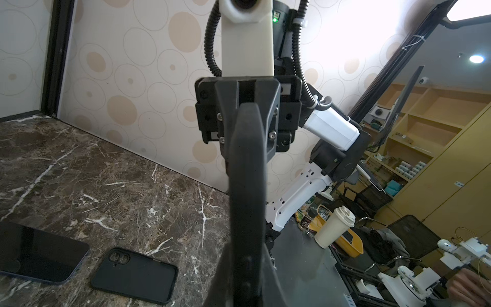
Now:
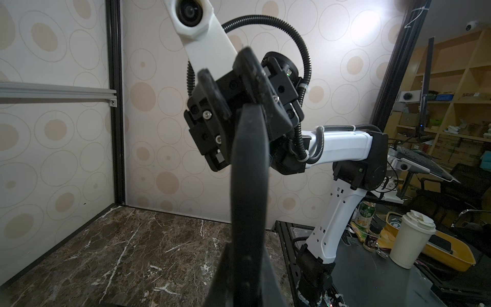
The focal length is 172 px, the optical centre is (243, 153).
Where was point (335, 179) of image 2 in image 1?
[310, 161]
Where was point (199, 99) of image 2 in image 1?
moved
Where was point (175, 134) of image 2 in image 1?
[147, 56]
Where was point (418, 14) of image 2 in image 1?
[416, 41]
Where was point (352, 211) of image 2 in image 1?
[312, 191]
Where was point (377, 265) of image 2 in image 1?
[304, 242]
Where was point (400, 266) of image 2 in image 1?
[319, 245]
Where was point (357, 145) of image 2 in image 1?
[346, 133]
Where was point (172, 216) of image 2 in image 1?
[120, 149]
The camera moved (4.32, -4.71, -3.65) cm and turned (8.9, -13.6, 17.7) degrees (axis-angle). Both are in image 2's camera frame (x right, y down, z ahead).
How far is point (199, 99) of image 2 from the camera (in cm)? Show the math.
Match in image 1: it moved, so can't triangulate
Depth ≈ 14.8 cm
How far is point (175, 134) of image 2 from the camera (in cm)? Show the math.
Match in image 1: (147, 56)
Lens distortion: small, but non-square pixels can throw off triangulation
Depth ≈ 71.9 cm
